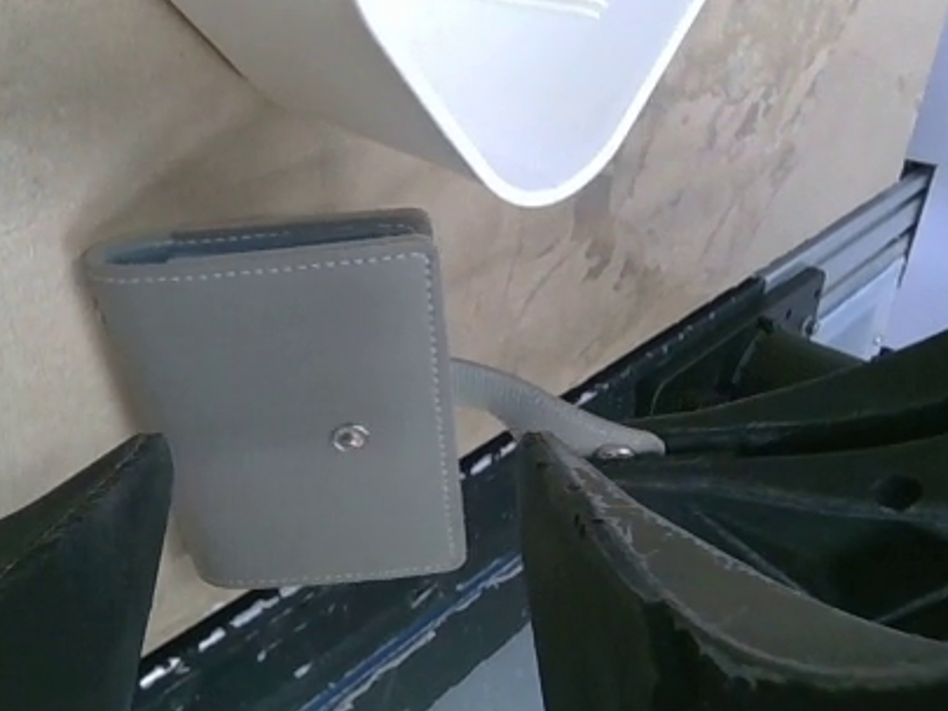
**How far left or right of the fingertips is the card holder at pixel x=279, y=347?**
left 1.7 cm

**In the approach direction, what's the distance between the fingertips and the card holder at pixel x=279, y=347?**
roughly 4.8 cm

